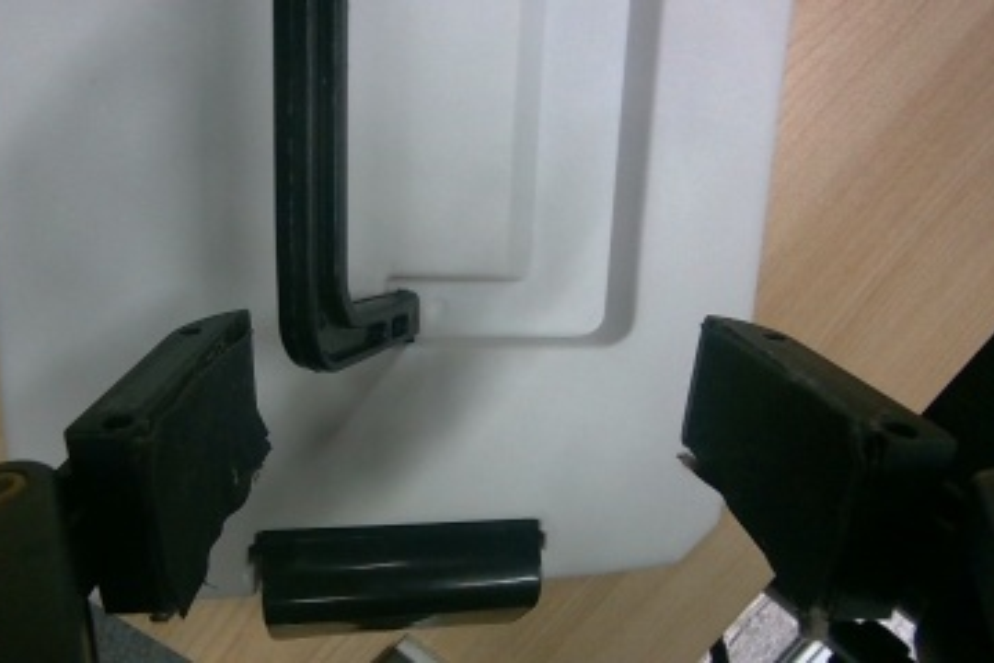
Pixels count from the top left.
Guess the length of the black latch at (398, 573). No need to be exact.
7 cm.

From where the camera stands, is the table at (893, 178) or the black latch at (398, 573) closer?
The black latch.

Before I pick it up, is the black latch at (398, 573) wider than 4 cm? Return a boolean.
False

